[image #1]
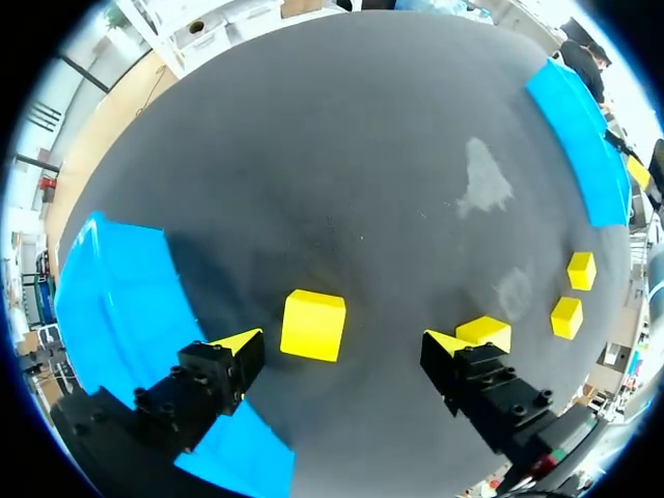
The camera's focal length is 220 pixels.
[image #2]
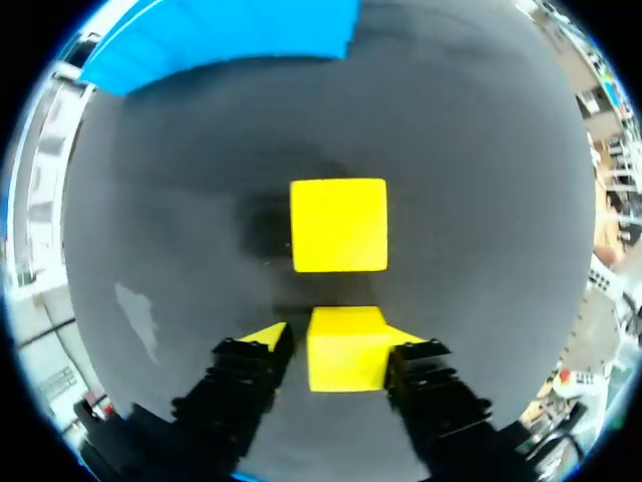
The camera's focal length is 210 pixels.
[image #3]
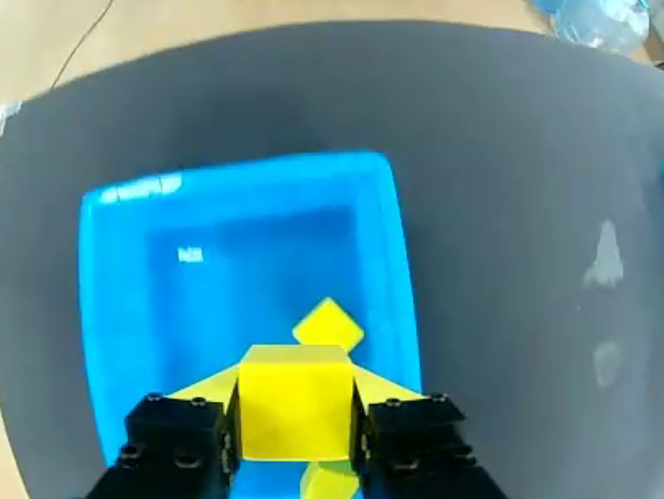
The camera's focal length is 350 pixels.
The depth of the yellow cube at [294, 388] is 0.099m.
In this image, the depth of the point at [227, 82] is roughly 0.241m.
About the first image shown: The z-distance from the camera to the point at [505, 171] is 0.142m.
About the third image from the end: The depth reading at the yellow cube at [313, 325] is 0.104m.
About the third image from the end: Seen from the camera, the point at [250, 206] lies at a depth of 0.131m.
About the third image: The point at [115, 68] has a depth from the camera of 0.235m.
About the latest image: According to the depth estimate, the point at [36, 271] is 0.204m from the camera.
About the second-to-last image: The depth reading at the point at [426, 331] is 0.102m.
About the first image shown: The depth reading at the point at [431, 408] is 0.135m.
